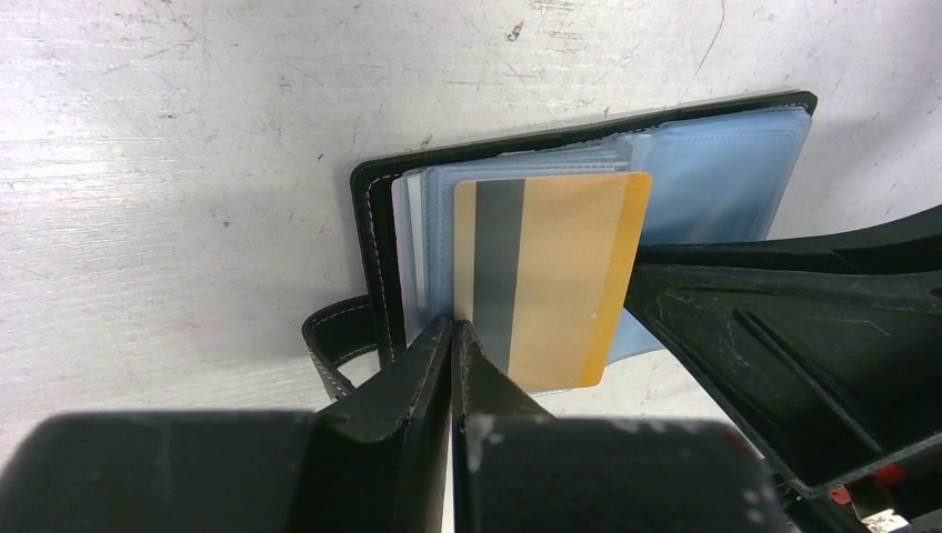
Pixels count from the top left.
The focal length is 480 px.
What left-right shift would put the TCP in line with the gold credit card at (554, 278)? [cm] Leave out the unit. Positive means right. +3.1
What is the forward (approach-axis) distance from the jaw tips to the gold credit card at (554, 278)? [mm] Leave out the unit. 8
